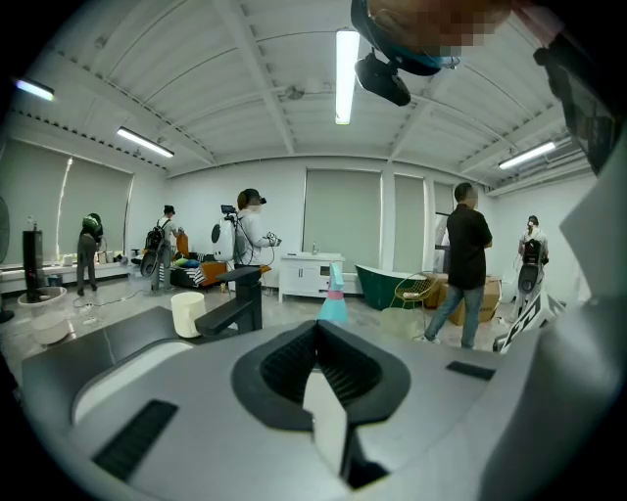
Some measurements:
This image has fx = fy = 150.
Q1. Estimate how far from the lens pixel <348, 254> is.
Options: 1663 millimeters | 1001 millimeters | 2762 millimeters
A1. 2762 millimeters

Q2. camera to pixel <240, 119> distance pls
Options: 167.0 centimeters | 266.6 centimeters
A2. 167.0 centimeters

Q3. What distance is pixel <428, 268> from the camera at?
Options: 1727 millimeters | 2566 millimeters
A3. 2566 millimeters

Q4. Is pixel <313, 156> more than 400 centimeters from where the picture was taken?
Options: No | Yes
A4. No

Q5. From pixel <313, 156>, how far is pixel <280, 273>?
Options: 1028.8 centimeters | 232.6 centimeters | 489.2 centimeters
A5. 232.6 centimeters

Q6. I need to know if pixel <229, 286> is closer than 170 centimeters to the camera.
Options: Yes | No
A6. No

